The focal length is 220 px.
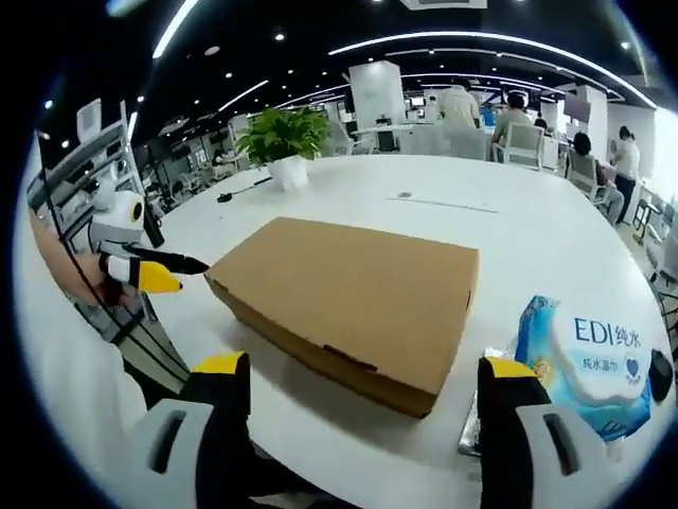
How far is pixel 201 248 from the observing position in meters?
0.534

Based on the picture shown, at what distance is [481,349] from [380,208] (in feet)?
1.323

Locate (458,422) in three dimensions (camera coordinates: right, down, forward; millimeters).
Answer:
(95, 152, 150)

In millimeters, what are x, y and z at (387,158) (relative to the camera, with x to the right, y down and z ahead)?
(153, -490, 1005)

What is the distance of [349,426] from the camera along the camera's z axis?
0.168 m

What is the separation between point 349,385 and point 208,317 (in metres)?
0.273

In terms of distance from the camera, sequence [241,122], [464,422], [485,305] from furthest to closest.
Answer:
[241,122] > [485,305] > [464,422]

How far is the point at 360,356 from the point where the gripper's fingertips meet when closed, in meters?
0.015

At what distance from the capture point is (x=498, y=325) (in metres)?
0.227

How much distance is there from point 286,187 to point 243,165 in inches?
186.34

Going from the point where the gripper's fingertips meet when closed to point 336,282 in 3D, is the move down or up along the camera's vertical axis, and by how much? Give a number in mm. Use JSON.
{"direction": "up", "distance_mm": 34}

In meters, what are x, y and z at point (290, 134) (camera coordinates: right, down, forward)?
(-0.222, -0.426, 0.653)

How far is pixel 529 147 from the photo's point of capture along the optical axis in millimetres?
1527

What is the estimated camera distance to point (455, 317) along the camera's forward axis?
147 mm

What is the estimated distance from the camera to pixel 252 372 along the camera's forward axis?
0.226m

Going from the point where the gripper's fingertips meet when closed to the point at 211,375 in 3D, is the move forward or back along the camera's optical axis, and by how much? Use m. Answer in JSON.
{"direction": "back", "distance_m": 0.050}

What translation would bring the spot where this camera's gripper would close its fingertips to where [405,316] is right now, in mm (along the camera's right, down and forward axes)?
(25, -13, 30)

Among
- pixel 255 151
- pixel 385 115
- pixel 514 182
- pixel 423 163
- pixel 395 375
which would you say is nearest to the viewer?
pixel 395 375

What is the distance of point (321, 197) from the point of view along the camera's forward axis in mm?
660

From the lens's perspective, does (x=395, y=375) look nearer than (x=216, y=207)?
Yes

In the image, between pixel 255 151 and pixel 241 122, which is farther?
pixel 241 122

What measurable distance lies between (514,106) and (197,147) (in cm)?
694.0

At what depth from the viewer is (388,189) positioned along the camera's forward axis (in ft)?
2.092

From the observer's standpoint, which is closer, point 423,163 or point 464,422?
point 464,422

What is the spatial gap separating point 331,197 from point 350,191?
66 millimetres

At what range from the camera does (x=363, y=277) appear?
19.9cm

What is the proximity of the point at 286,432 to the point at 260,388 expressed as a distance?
6.3 cm
